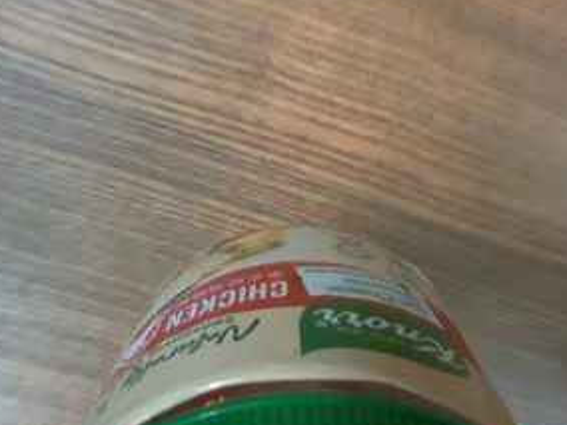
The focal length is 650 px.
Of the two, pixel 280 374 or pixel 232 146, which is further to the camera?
pixel 232 146

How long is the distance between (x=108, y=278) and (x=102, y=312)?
1.1cm

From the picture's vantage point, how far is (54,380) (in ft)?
0.653

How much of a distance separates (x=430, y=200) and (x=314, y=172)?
0.035 m

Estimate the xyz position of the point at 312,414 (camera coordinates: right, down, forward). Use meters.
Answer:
(0.003, 0.020, 0.064)

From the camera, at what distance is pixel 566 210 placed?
0.192m

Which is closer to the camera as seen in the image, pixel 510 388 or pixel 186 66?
pixel 186 66

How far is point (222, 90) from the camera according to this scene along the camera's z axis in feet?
0.599

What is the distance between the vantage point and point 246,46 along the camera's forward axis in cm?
18.0

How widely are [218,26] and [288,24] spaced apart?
0.062 ft

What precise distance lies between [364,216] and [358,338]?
0.115 metres

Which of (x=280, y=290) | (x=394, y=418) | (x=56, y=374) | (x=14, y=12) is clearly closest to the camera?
(x=394, y=418)

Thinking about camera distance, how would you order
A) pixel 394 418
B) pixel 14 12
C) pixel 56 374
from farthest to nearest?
pixel 56 374, pixel 14 12, pixel 394 418

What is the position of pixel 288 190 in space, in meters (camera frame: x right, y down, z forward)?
(0.002, -0.006, 0.189)

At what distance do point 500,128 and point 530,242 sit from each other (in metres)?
0.036

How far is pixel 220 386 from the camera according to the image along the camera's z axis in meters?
0.071

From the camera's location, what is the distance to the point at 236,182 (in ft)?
0.616

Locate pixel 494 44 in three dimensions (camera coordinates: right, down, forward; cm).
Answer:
(5.9, -4.7, 18.2)

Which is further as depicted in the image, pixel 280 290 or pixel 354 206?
pixel 354 206

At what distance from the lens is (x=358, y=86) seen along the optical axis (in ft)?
0.602

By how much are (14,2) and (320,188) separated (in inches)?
3.79

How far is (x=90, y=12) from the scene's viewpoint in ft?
0.583

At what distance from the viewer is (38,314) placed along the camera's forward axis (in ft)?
0.638
